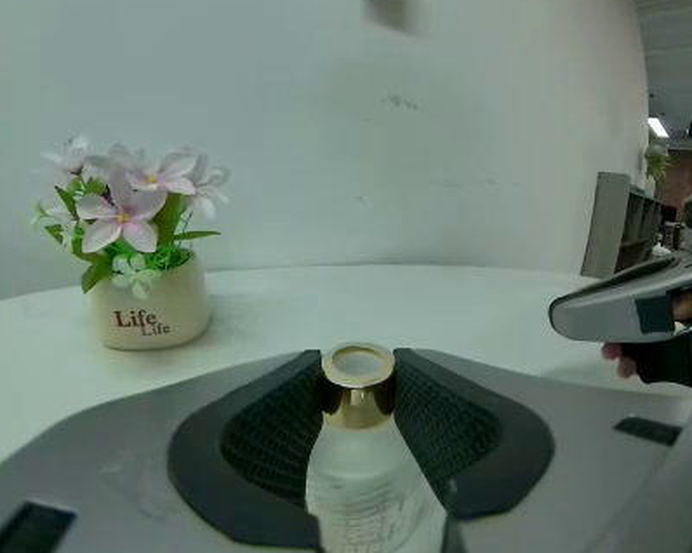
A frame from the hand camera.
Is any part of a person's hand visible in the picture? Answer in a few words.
Yes, some fingers are visible.
How far away from the viewer does the surface at (508, 72) sit? Answer in cm.
The z-distance from the camera to the surface at (508, 72) is 43.4 cm.
Pick the farther one: the point near (150, 275) or the surface at (567, 66).
Of the point near (150, 275) and the surface at (567, 66), the one sitting further away is the surface at (567, 66).
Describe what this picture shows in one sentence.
A gripper with black textured fingers holds a clear bottle with a gold-coloured neck at a white table, with pink flowers in a cream pot on the left and another gripper-like device held by a hand on the right.
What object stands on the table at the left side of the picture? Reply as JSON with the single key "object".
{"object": "potted flowers"}
